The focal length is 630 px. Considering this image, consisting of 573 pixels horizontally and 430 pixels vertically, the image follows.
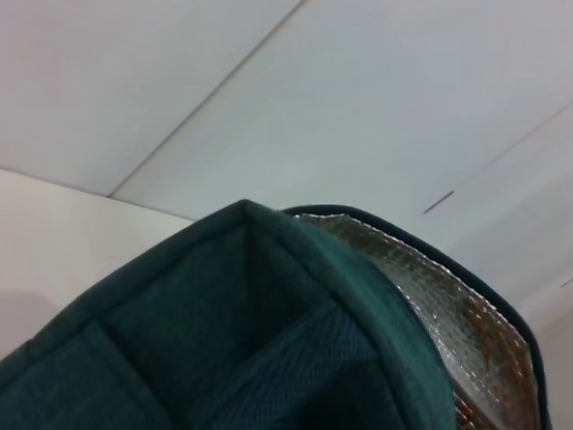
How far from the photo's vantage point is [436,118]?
55.7cm

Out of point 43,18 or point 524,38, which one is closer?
point 43,18

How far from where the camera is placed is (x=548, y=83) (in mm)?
591

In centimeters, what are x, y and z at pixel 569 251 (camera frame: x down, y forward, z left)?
(6.4, 112.6, -49.4)

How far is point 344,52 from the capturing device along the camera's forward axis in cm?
43.2

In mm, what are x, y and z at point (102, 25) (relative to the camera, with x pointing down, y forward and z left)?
(-99, 331, 96)

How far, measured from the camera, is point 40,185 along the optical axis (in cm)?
40.7

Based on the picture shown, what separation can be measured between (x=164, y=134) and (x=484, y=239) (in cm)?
58.6

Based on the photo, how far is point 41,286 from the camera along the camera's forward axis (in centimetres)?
35.4

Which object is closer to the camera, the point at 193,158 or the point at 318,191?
the point at 193,158

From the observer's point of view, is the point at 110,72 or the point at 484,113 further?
the point at 484,113

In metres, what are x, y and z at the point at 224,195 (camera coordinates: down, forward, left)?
(-0.016, 0.514, 0.051)

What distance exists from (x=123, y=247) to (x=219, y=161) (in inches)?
3.76

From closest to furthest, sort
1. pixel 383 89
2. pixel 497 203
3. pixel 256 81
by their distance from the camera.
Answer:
pixel 256 81
pixel 383 89
pixel 497 203

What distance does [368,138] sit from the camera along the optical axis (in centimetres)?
53.5

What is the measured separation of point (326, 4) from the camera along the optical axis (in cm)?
38.9

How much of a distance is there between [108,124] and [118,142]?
0.020 meters

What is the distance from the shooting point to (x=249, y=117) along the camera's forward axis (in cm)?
44.5

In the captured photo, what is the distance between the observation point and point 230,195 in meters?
0.518

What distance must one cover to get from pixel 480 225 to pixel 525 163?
127 mm

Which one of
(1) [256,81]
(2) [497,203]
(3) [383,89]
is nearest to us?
(1) [256,81]

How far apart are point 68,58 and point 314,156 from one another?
0.769 feet

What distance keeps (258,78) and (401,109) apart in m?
0.154
